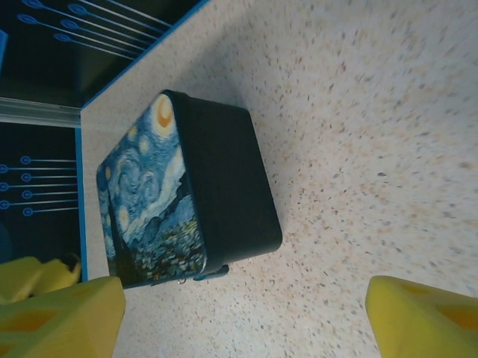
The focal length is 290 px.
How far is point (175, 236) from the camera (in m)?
0.199
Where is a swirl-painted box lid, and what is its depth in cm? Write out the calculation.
Pixel: (187, 204)
Edges: (154, 100), (201, 273)
Span in the image = sqrt((201 - 154)^2 + (273 - 100)^2) = 179 px
Real span: about 12.6 cm
Distance = focal length * real span / span in the image = 290 * 12.6 / 179 = 20.4 cm
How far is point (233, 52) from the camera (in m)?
0.261
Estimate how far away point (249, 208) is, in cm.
21.1
